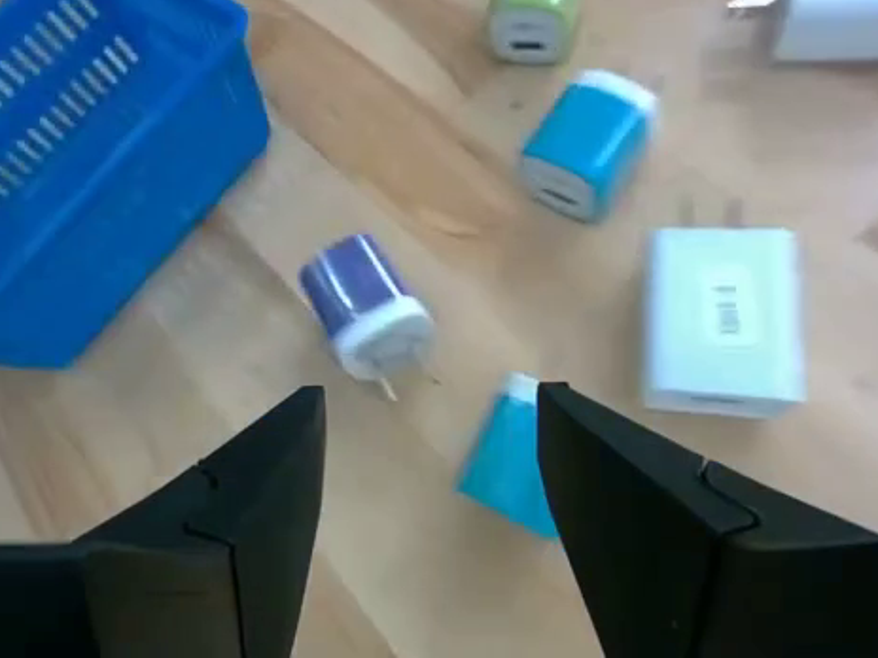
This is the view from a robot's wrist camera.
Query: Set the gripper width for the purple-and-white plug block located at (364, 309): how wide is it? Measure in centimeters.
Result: 2.7 cm
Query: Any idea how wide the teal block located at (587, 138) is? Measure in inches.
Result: 1.3 in
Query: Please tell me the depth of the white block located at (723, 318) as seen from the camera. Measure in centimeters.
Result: 15.6 cm
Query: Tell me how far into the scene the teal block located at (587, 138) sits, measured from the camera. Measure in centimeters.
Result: 18.1 cm
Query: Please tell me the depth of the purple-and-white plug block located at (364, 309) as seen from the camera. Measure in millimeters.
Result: 179 mm
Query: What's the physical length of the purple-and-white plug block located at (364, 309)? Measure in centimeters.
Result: 4.4 cm
